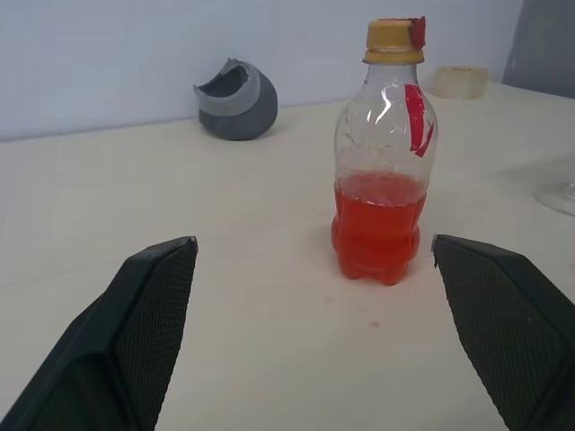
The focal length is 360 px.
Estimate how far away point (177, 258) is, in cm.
8.7
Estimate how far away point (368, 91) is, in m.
0.20
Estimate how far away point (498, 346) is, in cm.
7.3
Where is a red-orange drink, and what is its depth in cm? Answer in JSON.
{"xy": [380, 206], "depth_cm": 22.5}
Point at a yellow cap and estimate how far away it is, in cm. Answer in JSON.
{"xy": [396, 40], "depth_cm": 18.1}
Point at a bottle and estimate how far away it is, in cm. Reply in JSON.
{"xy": [386, 129], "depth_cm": 20.3}
